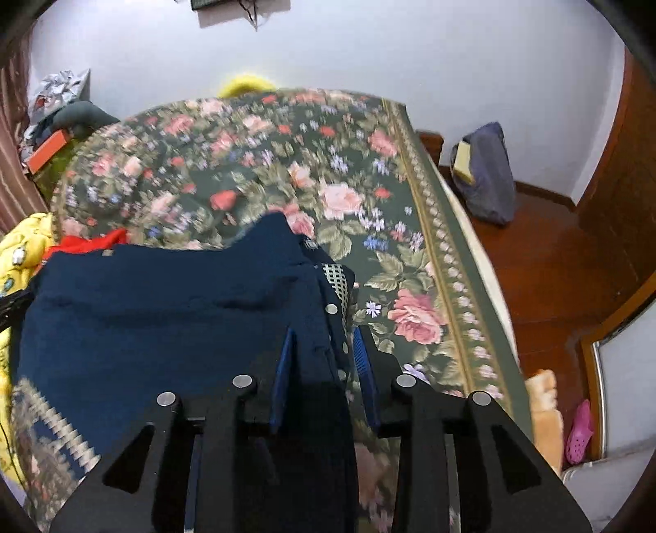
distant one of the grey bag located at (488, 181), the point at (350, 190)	the grey bag located at (488, 181)
